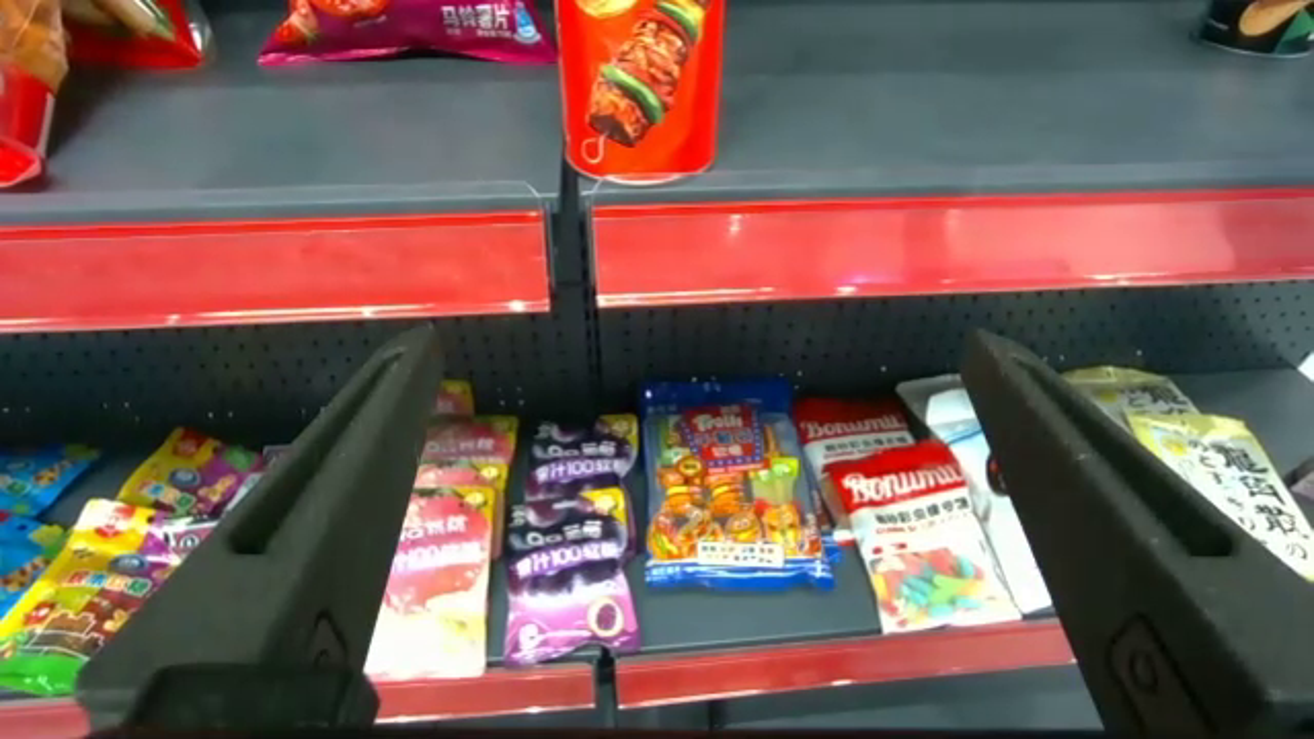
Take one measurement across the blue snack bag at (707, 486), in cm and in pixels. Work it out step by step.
Actual span ≈ 15.2 cm
Edge pixels: (649, 488), (809, 484)
Span in the image = √((809 - 649)² + (488 - 484)²) = 160 px
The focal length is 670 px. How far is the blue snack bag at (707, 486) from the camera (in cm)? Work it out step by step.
Depth = focal length · actual span / span in the image = 670 · 15.2 / 160 = 63.6 cm
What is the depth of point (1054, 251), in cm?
27.9
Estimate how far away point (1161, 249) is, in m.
0.28
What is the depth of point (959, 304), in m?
0.72
